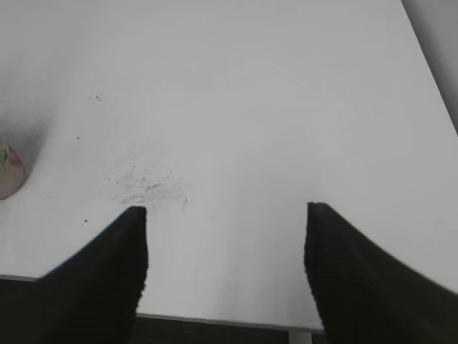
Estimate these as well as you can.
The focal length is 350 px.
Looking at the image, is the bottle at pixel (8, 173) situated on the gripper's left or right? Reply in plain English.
From the hand's current position, the bottle at pixel (8, 173) is to the left.
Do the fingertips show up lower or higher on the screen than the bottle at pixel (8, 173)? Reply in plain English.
The fingertips are lower in the picture.
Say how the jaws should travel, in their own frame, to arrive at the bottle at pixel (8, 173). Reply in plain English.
The hand-frame displacement from the fingertips to the bottle at pixel (8, 173) is 23.5 cm left, 10.1 cm down and 25.3 cm forward.
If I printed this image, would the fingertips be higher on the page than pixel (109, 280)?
Yes.
